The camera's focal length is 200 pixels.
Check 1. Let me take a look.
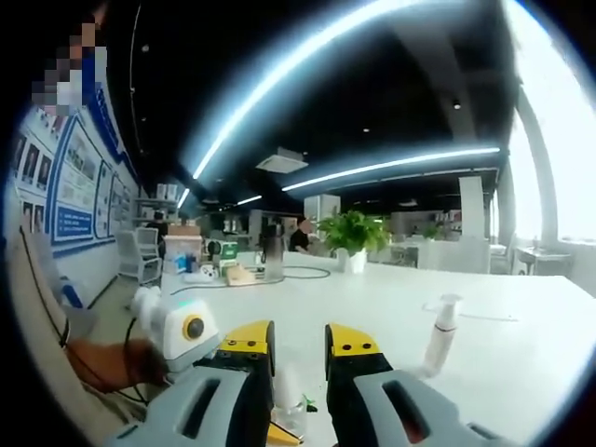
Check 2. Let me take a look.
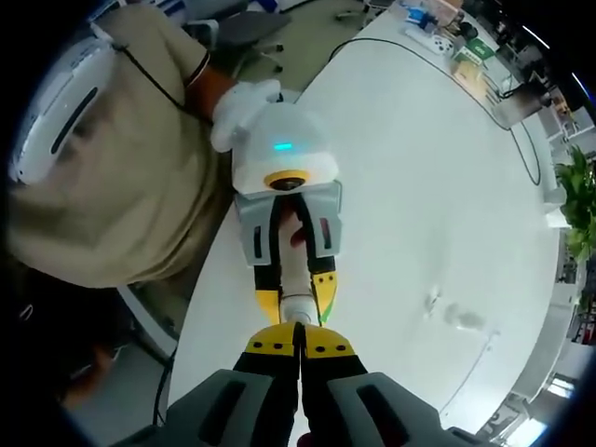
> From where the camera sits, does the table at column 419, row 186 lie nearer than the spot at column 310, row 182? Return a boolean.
False
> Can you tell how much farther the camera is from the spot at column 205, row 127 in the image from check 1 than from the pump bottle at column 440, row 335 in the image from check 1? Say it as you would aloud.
Two hundred sixty-five centimetres
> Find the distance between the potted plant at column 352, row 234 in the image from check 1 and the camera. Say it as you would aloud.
Ninety-one centimetres
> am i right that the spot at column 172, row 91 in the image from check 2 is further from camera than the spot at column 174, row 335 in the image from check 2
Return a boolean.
False
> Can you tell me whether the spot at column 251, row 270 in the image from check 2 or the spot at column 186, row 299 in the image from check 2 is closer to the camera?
The spot at column 251, row 270 in the image from check 2
